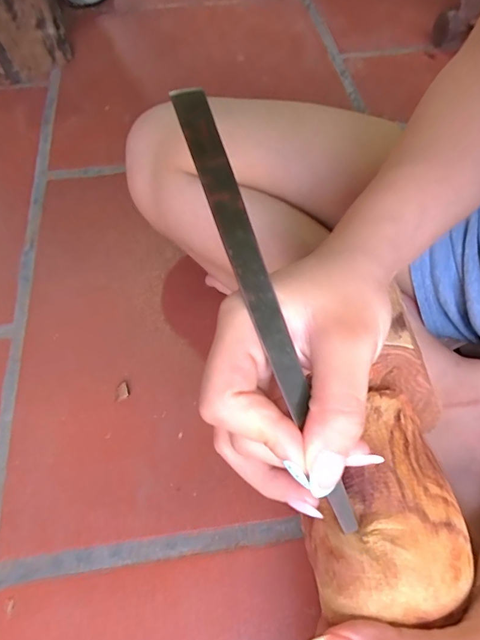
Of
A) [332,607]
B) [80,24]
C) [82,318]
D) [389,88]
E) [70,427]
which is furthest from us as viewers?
[80,24]

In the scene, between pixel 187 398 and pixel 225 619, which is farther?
pixel 187 398

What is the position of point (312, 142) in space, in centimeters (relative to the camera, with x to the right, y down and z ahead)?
(6.2, -15.3, 35.2)

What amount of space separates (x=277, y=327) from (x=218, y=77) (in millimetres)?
777

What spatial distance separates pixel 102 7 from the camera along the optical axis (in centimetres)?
87.8

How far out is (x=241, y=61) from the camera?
0.79 m

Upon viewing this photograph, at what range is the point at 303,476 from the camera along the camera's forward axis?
5.84 inches

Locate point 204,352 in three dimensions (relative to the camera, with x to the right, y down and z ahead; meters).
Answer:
(-0.039, 0.037, 0.442)

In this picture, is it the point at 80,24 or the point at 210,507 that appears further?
the point at 80,24

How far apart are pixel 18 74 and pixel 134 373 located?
640 mm

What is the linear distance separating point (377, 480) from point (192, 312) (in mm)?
338

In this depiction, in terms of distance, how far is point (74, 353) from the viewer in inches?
17.64

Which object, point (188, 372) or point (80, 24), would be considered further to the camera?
point (80, 24)

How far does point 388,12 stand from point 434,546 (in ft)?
3.77

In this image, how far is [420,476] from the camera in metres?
0.16

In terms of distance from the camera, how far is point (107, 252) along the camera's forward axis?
52.4 cm

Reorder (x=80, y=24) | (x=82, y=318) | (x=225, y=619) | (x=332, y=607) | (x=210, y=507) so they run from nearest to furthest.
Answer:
(x=332, y=607), (x=225, y=619), (x=210, y=507), (x=82, y=318), (x=80, y=24)

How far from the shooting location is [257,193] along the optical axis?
13.81 inches

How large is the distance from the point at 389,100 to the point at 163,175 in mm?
536

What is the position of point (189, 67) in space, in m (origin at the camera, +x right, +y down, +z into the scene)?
(-0.098, -0.482, 0.782)

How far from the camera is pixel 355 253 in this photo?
192 mm

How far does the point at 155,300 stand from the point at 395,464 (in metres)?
0.37

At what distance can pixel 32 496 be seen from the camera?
369 millimetres
